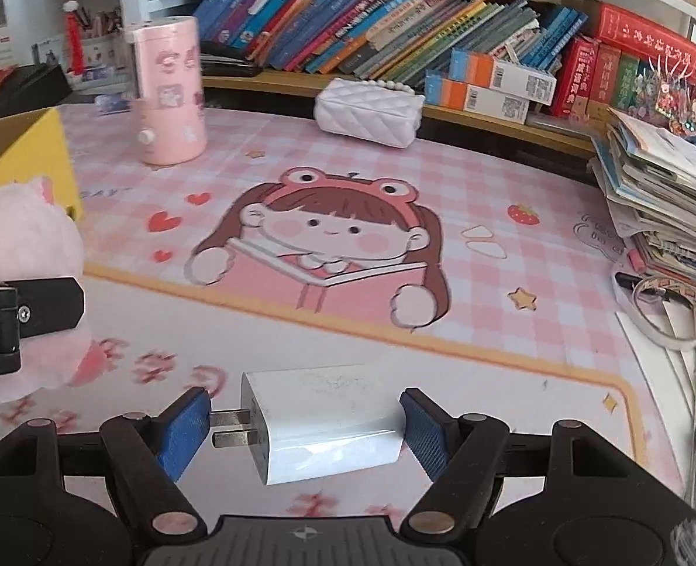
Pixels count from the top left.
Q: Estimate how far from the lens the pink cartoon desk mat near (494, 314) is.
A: About 12.5 in
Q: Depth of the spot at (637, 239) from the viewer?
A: About 15.3 in
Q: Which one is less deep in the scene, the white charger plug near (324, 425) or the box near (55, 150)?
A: The white charger plug
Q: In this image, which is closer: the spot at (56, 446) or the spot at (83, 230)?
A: The spot at (56, 446)
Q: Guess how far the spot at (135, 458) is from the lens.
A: About 2.7 in
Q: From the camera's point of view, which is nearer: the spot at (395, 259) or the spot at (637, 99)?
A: The spot at (395, 259)
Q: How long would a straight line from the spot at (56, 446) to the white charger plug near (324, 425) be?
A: About 2.9 in
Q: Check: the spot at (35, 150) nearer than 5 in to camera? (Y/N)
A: N
